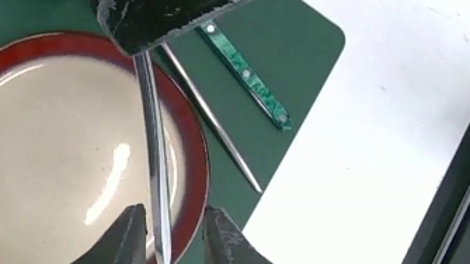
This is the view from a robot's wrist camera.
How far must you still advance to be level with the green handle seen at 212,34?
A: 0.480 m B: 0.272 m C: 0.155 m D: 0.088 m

B

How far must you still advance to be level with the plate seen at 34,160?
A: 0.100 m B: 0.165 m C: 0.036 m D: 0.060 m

B

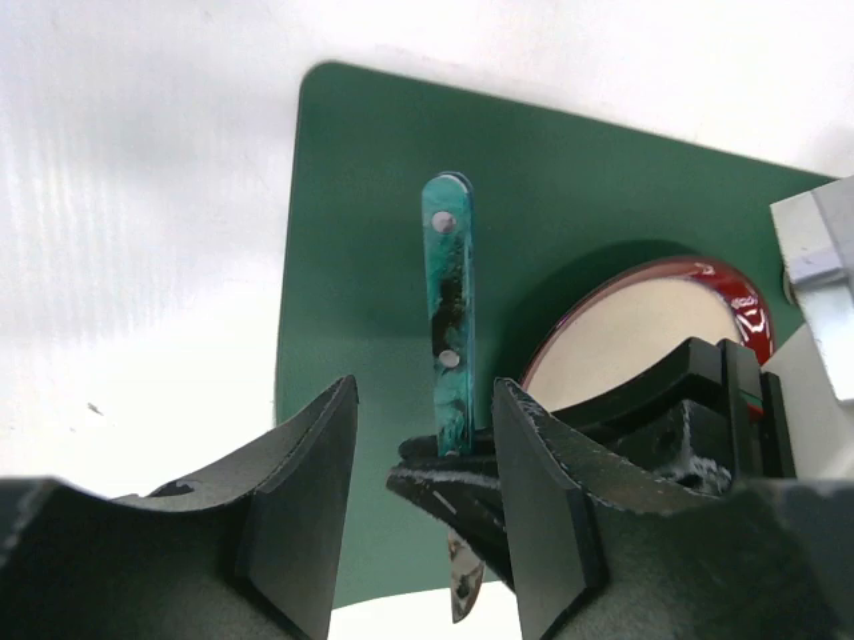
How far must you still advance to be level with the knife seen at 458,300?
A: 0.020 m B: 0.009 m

A

